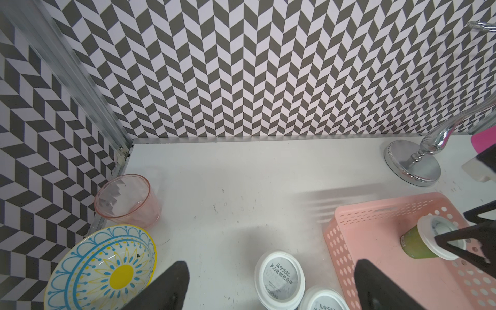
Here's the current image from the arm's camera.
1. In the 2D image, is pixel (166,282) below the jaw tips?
Yes.
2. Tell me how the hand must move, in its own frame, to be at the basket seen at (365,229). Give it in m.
Right by 0.228 m / down by 0.198 m / forward by 0.209 m.
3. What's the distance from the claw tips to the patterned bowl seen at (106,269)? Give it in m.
0.312 m.
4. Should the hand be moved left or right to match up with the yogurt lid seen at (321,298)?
Right.
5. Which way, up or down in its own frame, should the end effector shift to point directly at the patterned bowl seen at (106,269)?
Down.
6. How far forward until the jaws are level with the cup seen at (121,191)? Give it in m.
0.198 m.
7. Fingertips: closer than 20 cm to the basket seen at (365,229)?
No.
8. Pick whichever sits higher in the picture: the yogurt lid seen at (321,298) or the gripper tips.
The gripper tips.
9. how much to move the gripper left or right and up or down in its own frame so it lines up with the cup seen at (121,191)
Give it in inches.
Left by 9.9 in / down by 3.8 in.
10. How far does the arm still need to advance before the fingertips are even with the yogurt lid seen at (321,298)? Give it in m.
0.069 m.
